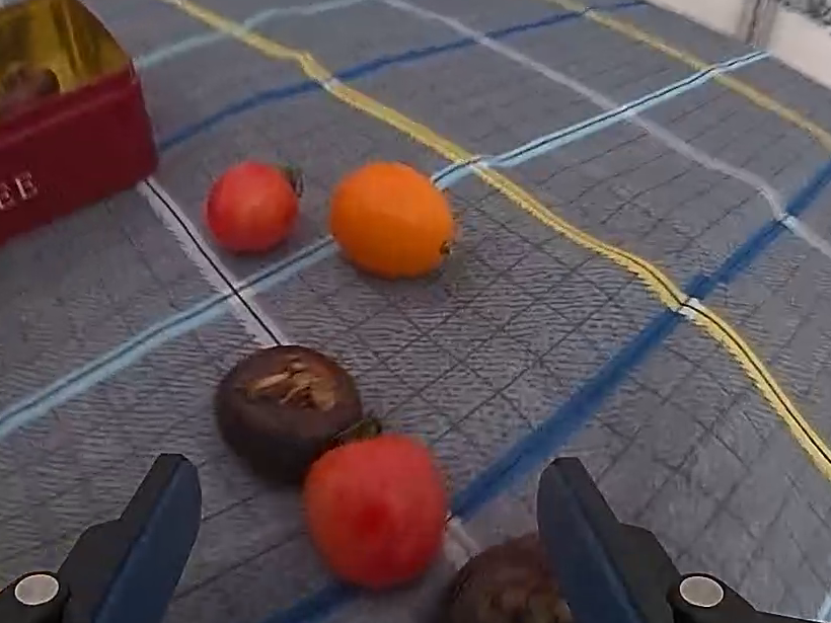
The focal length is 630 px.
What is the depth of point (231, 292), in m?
0.206
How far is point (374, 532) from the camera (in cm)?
12.7
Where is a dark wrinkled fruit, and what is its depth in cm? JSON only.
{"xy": [289, 411], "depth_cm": 15.3}
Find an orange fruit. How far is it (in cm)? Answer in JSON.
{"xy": [390, 218], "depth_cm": 19.1}
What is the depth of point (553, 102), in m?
0.296
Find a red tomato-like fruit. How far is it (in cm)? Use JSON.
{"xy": [249, 208], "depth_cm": 20.2}
